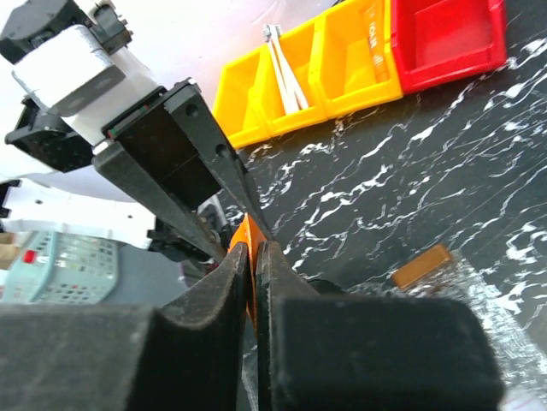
1. What is the depth value of the spot at (431, 207)?
Approximately 41.6 centimetres
2. Calculate the distance from the spot at (329, 250) to the spot at (329, 396).
Approximately 46.6 centimetres
3. what depth is the spot at (329, 396) at
Approximately 2.9 centimetres
4. How far does the camera sit from the spot at (531, 36)?
Approximately 41.0 centimetres
5. the depth at the spot at (441, 16)?
Approximately 49.6 centimetres
6. how far between the spot at (431, 207) and the spot at (531, 36)
Approximately 24.3 centimetres
7. Find the difference in distance from the camera, the spot at (329, 250) versus the spot at (462, 344).
Approximately 45.6 centimetres
8. For this image, determine the depth of the spot at (289, 219).
Approximately 55.5 centimetres
